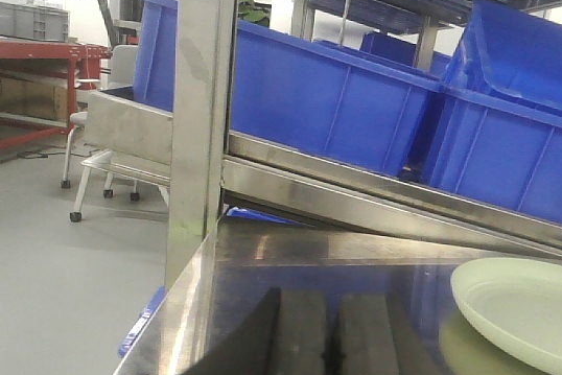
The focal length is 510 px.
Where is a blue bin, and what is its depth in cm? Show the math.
Location: (512, 156)
Edge pixels: (518, 211), (546, 113)
Size in the image = sqrt((546 - 518)^2 + (211 - 113)^2) = 102 px
Actual size ≈ 14.6 cm
Depth = focal length * actual size / size in the image = 510 * 14.6 / 102 = 73.0 cm
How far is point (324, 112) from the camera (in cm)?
81.1
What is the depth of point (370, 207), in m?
0.68
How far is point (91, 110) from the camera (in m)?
0.68
